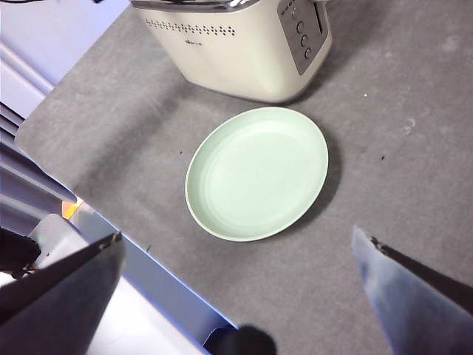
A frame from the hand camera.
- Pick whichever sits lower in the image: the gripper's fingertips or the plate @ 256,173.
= the gripper's fingertips
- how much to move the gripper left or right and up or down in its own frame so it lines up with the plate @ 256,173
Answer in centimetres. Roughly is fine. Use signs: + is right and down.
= 2, 9
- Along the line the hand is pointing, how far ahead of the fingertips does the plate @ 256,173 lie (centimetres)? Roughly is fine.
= 31
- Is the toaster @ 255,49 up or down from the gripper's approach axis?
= up
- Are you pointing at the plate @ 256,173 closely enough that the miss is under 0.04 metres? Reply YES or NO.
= NO
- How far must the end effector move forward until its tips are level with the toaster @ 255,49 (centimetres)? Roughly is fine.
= 32
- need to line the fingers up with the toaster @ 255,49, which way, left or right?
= right
